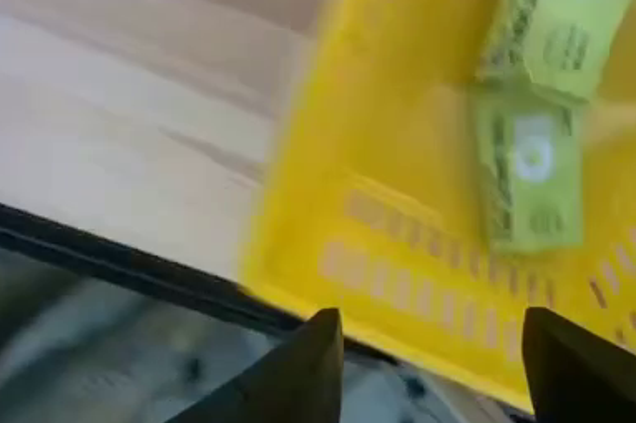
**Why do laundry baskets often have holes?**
To let air circulate

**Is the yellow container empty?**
No, it has green packages inside it.

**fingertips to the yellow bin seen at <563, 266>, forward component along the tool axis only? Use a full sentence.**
Along the gripper's pointing direction, the yellow bin seen at <563, 266> lies ahead of the fingertips by 7.6 centimeters.

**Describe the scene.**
A yellow plastic basket with slotted sides sits on a light wooden surface, holding green packages. Two dark gripper fingers reach in from the bottom of the view. The picture is blurry, and a cluttered, greyish area shows below the edge of the surface.

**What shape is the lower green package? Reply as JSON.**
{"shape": "rectangular"}

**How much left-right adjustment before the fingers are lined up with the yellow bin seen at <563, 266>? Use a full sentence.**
Centering the tool tip on the yellow bin seen at <563, 266> calls for a sideways translation of 4.7 centimeters to the right.

